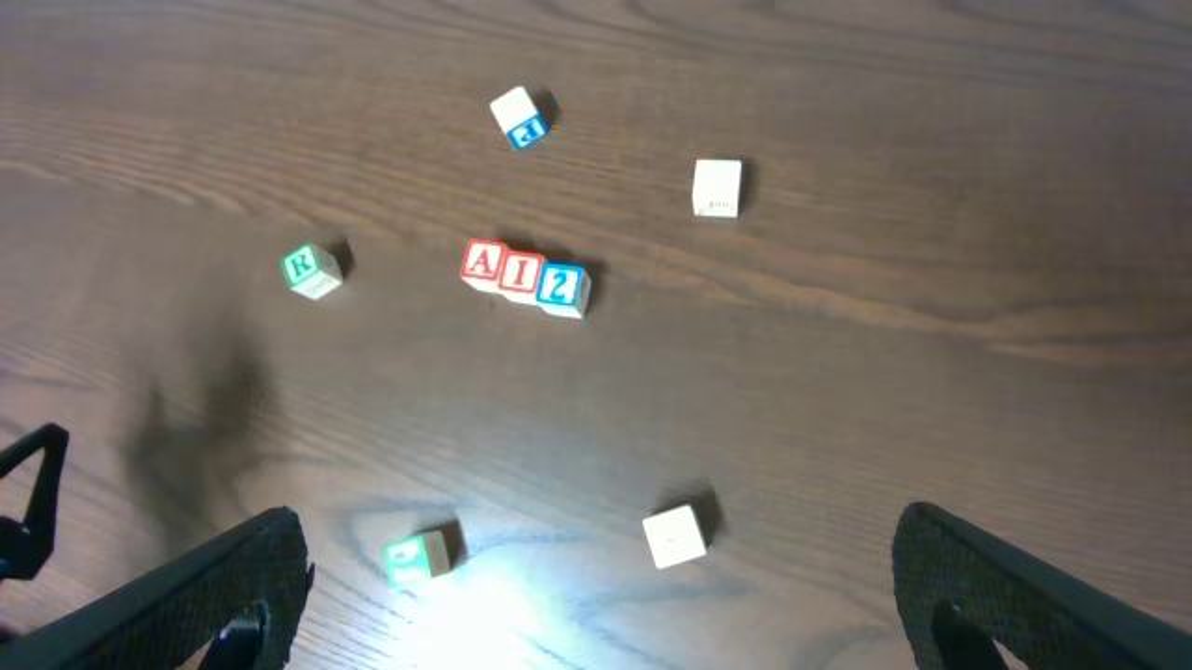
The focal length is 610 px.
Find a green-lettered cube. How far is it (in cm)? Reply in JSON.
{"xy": [416, 557], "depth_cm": 39.4}
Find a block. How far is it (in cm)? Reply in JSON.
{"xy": [673, 527], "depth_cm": 36.4}
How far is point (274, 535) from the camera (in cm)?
8.9
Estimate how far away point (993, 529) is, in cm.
35.1
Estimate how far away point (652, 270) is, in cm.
43.6
